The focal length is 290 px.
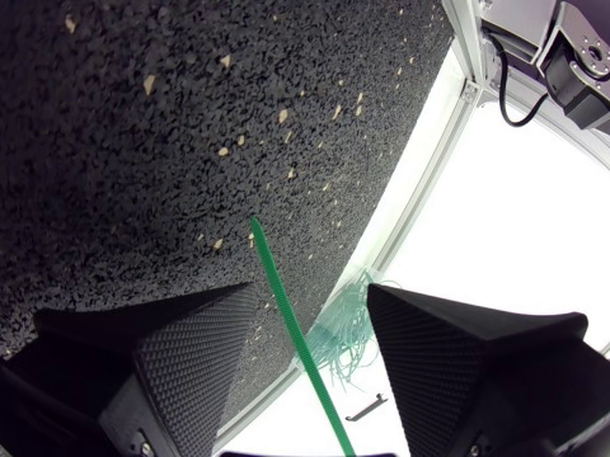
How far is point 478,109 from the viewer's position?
507 millimetres

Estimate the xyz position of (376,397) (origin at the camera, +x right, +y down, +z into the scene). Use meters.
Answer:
(0.107, 0.261, 0.378)

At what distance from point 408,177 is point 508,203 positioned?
28.7 cm

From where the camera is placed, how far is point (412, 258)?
0.713m

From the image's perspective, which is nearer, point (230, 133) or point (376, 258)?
point (230, 133)

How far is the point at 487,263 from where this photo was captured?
1.957 feet

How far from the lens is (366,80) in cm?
13.4

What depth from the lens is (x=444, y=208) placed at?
62.8 cm

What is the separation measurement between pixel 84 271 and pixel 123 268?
1.5 cm

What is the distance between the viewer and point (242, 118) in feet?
0.283

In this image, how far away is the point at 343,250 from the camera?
30.4 centimetres

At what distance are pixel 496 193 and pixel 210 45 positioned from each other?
2.172ft

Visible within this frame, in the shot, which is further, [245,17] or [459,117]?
[459,117]

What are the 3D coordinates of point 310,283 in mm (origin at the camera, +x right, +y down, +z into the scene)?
(5, 53, 272)

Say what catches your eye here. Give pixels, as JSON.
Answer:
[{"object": "tie", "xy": [291, 319]}]

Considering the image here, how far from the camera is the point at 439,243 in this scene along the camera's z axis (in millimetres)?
659

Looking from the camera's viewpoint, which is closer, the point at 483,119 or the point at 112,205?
the point at 112,205

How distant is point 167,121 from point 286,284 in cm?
16.9
